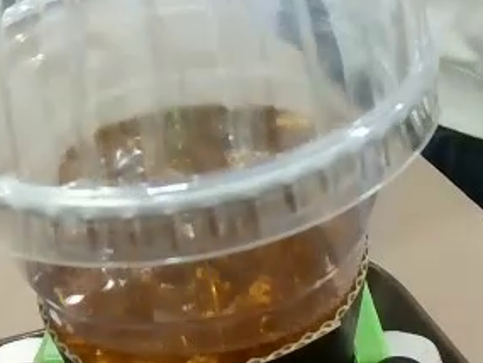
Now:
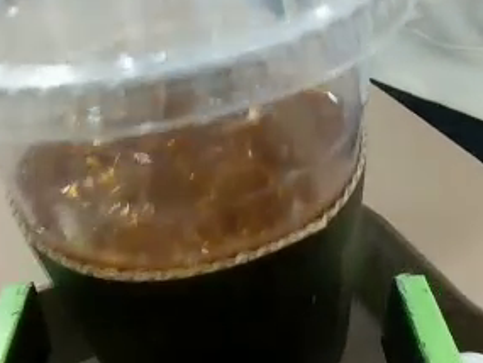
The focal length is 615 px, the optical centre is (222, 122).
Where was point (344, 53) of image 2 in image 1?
moved
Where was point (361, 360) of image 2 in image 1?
out of view
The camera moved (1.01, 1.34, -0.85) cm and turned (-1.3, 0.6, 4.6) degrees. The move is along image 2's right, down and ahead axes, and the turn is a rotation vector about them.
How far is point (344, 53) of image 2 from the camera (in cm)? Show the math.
Match in image 1: it moved, so can't triangulate
Depth ≈ 8.4 cm
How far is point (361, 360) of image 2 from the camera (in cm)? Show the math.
Match in image 1: out of view, so can't triangulate
Depth ≈ 20.2 cm
